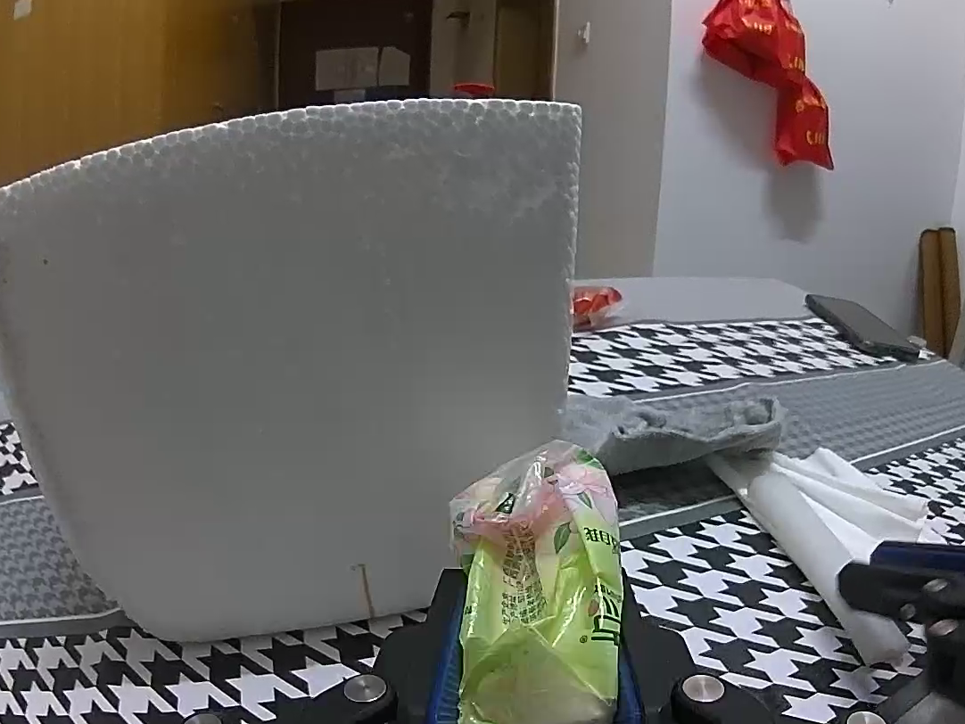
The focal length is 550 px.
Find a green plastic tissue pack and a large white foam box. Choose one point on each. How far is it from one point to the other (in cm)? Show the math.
Green plastic tissue pack: pixel (534, 531), depth: about 11.0 cm
Large white foam box: pixel (267, 339), depth: about 12.3 cm
Gap in the image plane: about 7.9 cm
Depth gap = 12.3 - 11.0 = 1.3 cm
Distance = sqrt(gap in the image plane^2 + depth gap^2) = sqrt(7.9^2 + 1.3^2) = 8.0 cm
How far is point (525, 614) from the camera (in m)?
0.097
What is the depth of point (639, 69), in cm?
128.4
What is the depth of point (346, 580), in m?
0.169
